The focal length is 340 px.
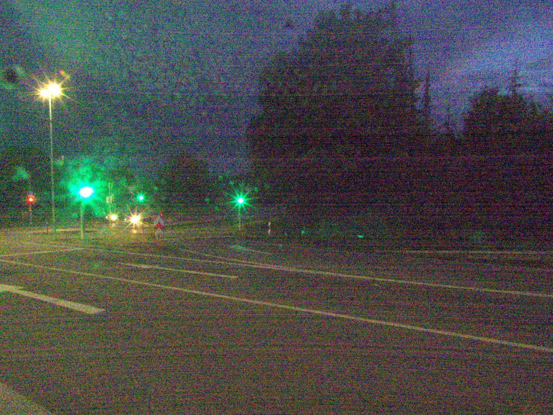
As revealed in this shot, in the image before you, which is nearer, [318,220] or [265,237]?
[265,237]

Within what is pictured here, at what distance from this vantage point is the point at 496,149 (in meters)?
18.0

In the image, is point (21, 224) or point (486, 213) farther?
point (21, 224)

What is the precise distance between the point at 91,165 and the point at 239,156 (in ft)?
144

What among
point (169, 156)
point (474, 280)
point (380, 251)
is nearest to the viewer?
point (474, 280)

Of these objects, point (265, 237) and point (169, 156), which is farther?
point (169, 156)

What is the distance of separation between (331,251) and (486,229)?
803cm

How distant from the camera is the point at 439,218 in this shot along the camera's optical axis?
16.5m

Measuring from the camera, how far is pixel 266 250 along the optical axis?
14704 millimetres

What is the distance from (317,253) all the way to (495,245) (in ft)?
24.8

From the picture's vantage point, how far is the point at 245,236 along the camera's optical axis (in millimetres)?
21909

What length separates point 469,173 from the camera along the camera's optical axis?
52.8 feet

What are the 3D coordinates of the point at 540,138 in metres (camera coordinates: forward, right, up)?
(14.90, 11.32, 2.84)

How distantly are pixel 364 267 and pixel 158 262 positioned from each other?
6.37 meters

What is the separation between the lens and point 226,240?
20060 millimetres

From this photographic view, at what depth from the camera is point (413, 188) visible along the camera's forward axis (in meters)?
17.6

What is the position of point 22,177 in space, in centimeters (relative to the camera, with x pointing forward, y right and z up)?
(4994, -3809, 430)

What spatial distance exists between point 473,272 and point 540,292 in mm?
2341

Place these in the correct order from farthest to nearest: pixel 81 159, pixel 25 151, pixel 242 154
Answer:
pixel 25 151 → pixel 242 154 → pixel 81 159

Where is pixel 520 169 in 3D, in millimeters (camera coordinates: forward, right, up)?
(14784, 10410, 1529)

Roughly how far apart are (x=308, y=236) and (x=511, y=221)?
10.4 m

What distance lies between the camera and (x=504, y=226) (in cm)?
1483

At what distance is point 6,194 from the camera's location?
48777 mm
